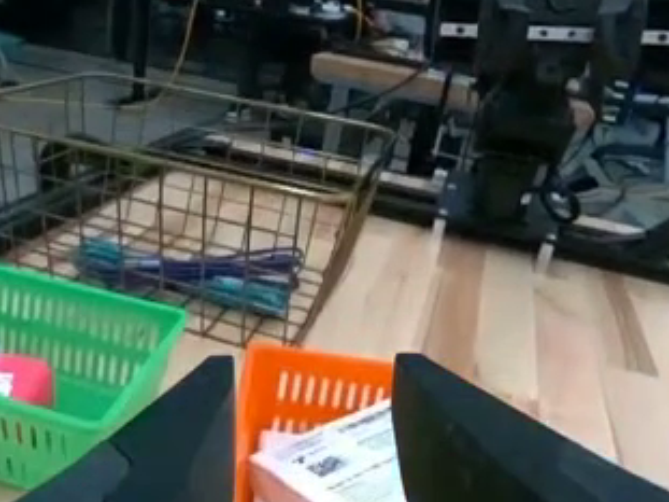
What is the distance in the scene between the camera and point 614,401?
0.481 metres

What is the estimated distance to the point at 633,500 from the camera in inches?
2.58

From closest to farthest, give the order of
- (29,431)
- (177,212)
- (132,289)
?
1. (29,431)
2. (132,289)
3. (177,212)

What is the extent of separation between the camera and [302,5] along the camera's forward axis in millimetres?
3872

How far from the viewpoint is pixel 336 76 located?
2.066 metres

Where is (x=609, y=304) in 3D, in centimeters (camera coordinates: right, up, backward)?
(24.0, -4.8, -64.0)

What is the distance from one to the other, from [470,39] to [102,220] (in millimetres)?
345

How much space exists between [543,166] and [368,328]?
1.043 ft

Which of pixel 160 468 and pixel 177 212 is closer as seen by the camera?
pixel 160 468

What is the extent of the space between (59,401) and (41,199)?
10.81 inches

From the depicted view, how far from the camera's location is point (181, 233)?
610 mm

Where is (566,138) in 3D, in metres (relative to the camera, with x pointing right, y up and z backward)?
(0.219, 0.107, -0.695)

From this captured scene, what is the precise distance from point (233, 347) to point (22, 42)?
16.963 ft

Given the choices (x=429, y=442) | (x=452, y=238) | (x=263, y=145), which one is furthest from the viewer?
(x=263, y=145)

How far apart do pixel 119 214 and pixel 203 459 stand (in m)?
0.584

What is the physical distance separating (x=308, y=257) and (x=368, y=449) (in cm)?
33.5

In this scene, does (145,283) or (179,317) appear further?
(145,283)

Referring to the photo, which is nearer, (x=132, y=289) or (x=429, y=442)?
(x=429, y=442)

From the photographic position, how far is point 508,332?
1.809ft

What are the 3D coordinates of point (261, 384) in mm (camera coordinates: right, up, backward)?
(-37, -66, -342)

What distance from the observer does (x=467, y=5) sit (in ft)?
1.824

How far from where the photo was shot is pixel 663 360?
1.812ft

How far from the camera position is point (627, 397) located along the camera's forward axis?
488 mm
